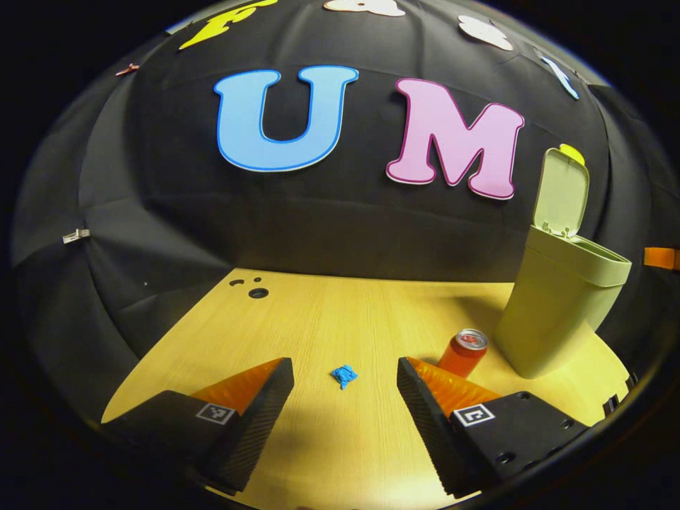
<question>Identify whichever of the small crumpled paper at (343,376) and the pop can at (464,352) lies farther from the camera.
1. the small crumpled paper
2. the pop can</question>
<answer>1</answer>
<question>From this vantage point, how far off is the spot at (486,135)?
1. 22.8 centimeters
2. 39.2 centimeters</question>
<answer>2</answer>
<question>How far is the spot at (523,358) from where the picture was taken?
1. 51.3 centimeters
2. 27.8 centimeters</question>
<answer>2</answer>
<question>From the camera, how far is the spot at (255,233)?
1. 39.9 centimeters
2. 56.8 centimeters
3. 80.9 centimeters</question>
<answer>2</answer>
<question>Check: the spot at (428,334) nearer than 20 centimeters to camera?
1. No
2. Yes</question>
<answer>1</answer>
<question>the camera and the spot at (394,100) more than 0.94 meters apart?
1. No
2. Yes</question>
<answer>1</answer>
